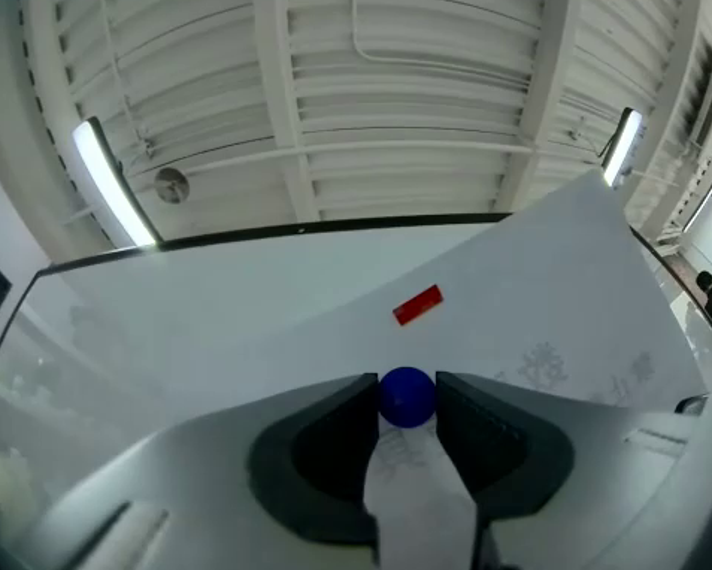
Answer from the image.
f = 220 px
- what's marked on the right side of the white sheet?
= There are faint grey markings that look like printed or show-through characters or drawings.
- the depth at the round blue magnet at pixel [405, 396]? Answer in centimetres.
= 9.7
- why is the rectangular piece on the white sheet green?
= It isn't green, it's red.
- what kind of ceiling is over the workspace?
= White corrugated ceiling with beams
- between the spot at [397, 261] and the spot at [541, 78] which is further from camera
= spot at [541, 78]
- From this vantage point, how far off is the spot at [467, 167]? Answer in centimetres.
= 131.0
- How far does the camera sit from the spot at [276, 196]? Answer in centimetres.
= 146.5
